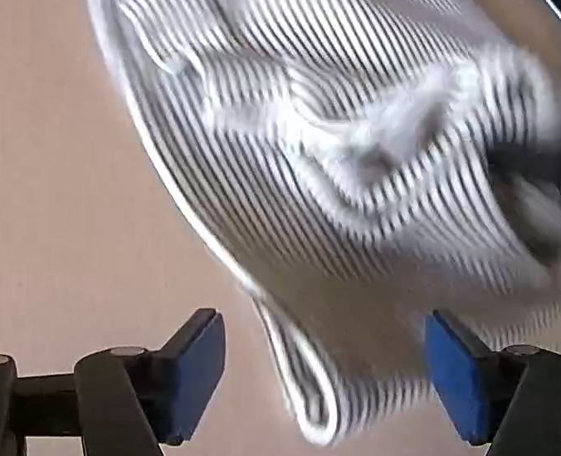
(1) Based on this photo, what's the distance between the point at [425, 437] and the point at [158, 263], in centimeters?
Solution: Approx. 11.0 centimeters
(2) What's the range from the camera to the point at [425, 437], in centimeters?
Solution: Approx. 20.7 centimeters
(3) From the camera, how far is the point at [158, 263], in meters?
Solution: Approx. 0.190 meters
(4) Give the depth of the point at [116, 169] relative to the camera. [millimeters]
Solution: Approx. 204 millimeters
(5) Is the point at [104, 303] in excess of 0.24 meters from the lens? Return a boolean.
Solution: False
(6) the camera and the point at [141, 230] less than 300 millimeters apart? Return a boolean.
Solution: True
